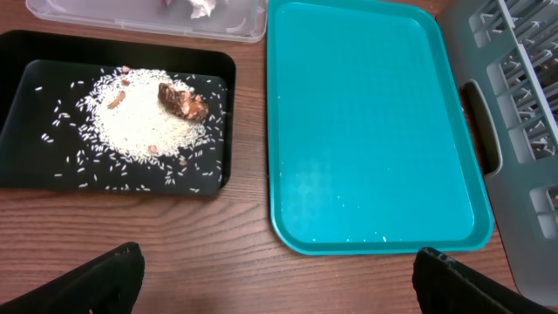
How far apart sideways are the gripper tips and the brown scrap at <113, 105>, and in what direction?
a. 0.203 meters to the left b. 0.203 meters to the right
a

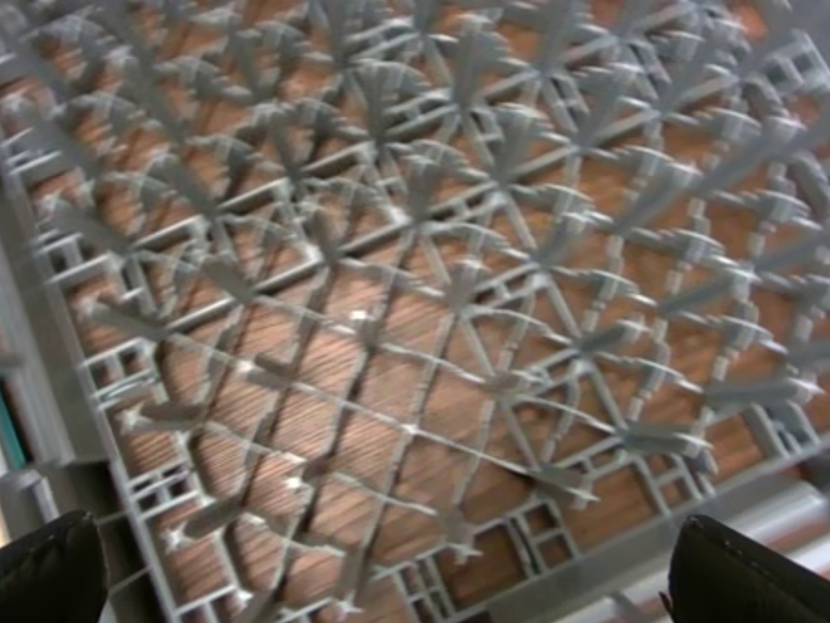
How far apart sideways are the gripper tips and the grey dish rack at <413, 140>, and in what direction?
0.014 meters to the right

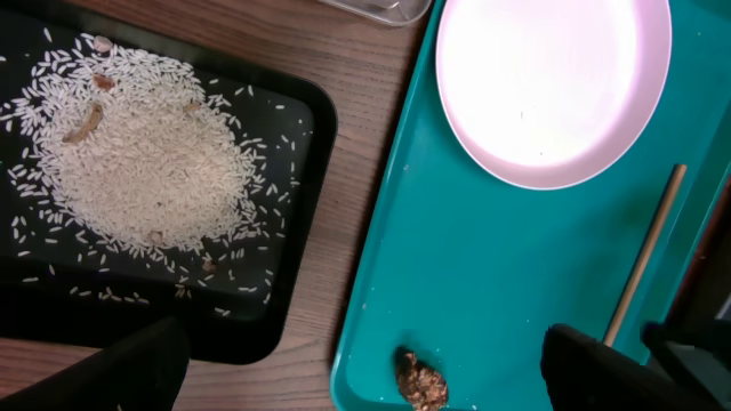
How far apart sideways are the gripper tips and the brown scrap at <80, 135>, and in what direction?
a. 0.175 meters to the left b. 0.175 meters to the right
a

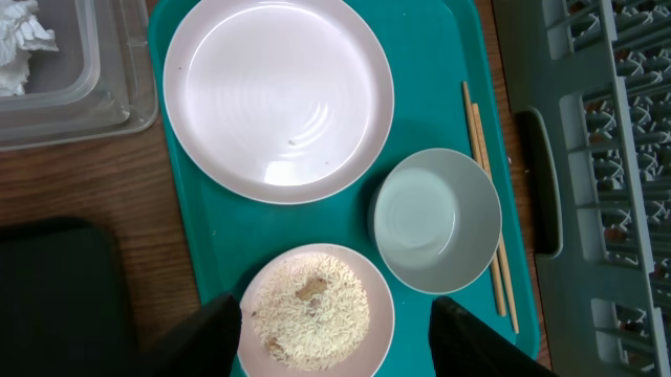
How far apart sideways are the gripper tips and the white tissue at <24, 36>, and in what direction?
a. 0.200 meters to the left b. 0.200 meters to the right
a

